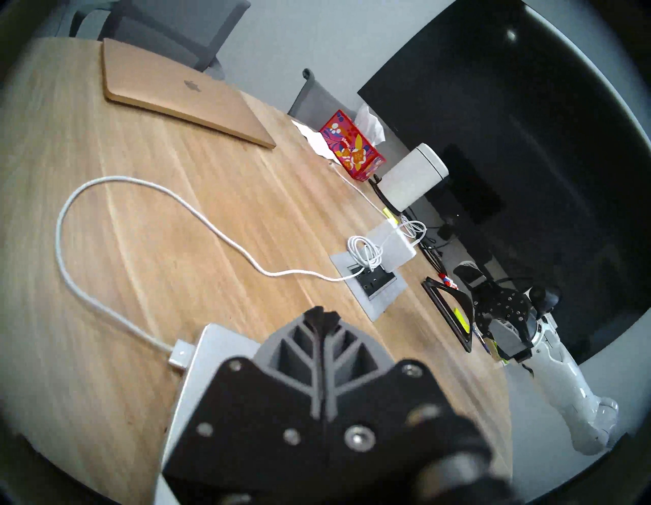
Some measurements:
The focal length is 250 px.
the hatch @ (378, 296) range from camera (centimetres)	42.6
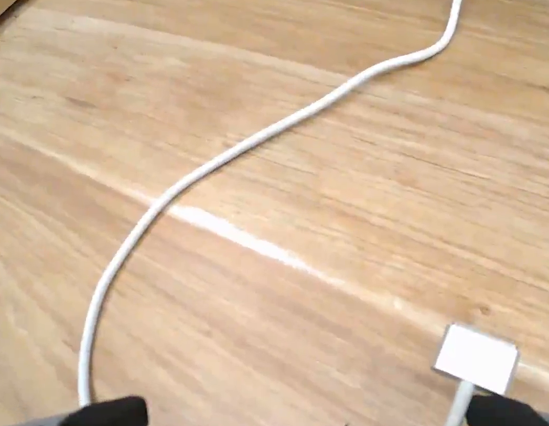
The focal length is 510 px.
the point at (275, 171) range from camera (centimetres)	20.4
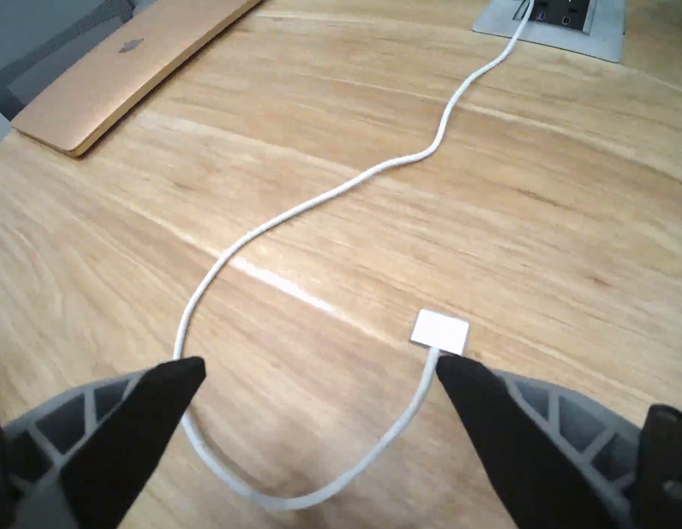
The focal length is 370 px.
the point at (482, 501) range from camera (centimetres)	13.0
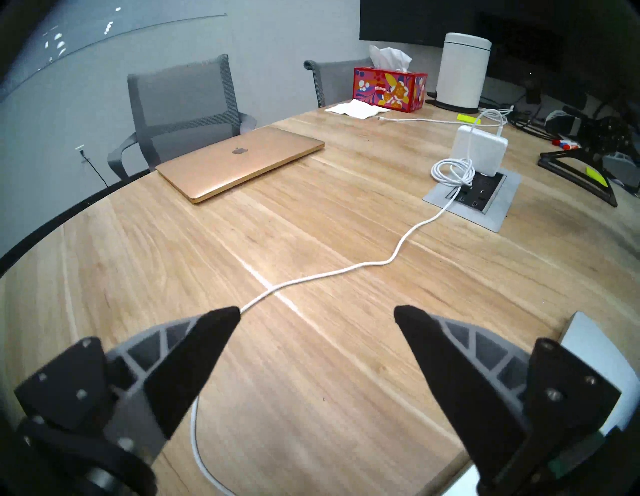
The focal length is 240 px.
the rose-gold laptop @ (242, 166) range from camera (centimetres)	44.2
